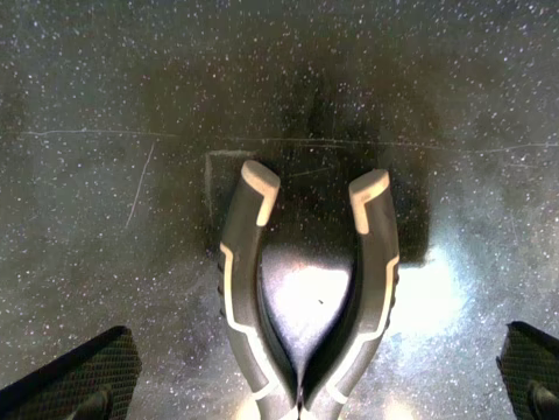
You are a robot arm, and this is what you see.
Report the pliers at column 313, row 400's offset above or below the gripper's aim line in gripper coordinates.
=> 1.6 in down
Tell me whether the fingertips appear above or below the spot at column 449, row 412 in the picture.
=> above
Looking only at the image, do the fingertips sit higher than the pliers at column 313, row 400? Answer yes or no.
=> yes
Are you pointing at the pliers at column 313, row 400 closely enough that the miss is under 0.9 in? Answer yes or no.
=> no
